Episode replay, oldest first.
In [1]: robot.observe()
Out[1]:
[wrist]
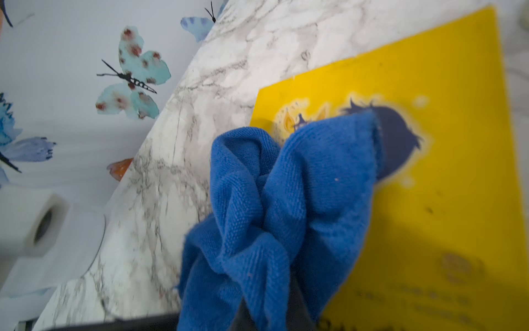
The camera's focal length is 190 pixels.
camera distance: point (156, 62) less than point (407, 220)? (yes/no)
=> no
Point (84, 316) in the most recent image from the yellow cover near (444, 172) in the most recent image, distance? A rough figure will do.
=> around 37 centimeters
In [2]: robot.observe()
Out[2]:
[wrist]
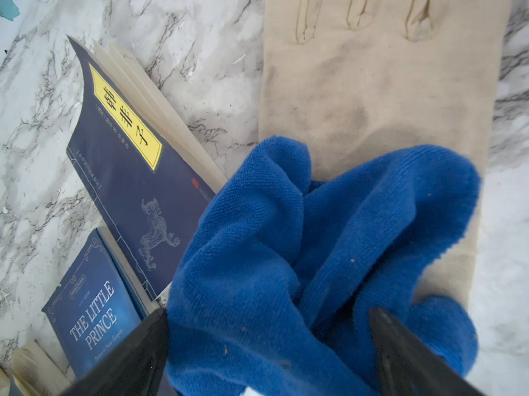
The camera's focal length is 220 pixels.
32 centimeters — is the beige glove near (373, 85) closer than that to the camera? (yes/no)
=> yes
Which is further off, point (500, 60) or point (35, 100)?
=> point (35, 100)
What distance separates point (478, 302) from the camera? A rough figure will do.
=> around 13 centimeters
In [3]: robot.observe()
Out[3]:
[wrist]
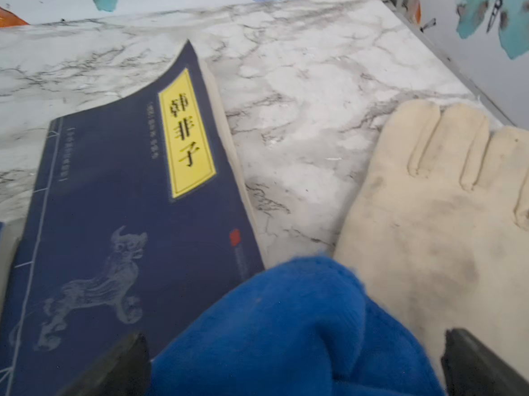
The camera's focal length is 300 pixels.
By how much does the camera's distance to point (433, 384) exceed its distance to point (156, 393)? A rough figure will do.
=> around 4 centimeters
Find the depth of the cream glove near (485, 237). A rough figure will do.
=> around 16 centimeters
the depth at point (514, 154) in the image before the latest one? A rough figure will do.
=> around 13 centimeters
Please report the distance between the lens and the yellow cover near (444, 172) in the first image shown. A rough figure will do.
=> around 8 centimeters
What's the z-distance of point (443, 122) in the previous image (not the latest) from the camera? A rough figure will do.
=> around 13 centimeters
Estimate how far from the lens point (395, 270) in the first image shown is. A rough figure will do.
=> around 8 centimeters
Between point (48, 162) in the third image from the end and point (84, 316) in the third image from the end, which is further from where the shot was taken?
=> point (48, 162) in the third image from the end
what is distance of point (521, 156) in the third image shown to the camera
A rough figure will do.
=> around 19 centimeters
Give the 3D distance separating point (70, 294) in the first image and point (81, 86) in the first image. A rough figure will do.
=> around 30 centimeters
